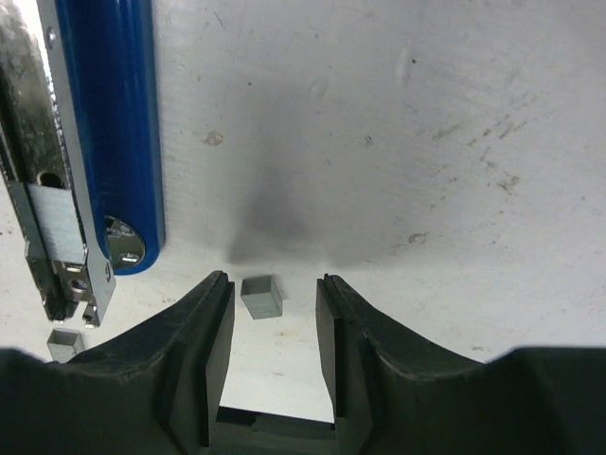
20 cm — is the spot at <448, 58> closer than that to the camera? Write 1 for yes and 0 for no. 1
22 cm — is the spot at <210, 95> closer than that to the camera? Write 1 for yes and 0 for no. 1
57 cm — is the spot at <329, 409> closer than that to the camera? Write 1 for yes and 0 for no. 1
